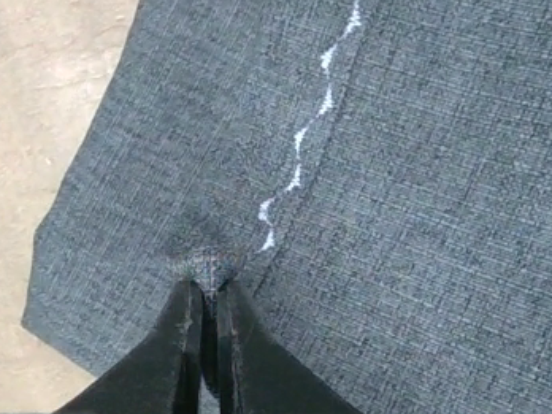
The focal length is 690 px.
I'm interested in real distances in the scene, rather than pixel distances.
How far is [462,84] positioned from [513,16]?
0.019 metres

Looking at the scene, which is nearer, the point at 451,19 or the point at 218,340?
the point at 218,340

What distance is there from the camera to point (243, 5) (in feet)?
0.610

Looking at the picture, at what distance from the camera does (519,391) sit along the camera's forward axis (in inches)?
6.55

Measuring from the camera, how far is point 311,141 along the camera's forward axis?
0.179 meters

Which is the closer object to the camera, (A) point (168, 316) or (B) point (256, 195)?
(A) point (168, 316)

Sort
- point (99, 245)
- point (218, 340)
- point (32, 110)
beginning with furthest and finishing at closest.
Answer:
point (32, 110) > point (99, 245) > point (218, 340)

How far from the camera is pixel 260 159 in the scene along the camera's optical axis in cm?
18.2

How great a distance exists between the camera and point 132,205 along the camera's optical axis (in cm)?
19.1

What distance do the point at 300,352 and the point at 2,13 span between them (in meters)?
0.144

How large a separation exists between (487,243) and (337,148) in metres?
0.043

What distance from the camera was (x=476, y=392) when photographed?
168mm

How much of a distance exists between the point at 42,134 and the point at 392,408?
0.134 m

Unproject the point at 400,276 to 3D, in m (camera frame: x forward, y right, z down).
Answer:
(0.174, 0.030, 0.017)

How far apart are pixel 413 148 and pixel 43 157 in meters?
0.116

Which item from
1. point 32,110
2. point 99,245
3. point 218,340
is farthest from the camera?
point 32,110

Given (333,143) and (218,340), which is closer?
(218,340)

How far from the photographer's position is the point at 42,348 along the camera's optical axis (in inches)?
8.62

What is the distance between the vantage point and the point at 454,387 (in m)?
0.169

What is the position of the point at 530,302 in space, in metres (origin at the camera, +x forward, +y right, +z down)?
(0.167, 0.059, 0.023)

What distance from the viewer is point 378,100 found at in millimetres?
176

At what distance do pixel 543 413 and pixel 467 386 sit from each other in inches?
0.70

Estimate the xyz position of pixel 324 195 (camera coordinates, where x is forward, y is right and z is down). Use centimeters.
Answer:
(17.9, 1.2, -0.3)
